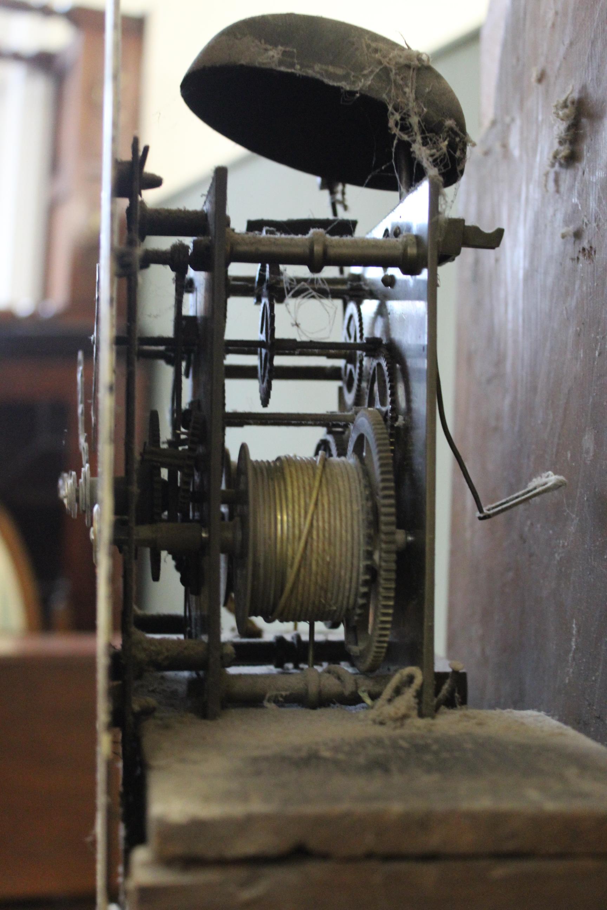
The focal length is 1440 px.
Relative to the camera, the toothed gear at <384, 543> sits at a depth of four hundred five millimetres.
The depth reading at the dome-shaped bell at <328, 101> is four hundred seventy-five millimetres.
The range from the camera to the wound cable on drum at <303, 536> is four hundred ten millimetres.
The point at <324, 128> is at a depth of four hundred ninety-four millimetres.
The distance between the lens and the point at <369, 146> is five hundred five millimetres.
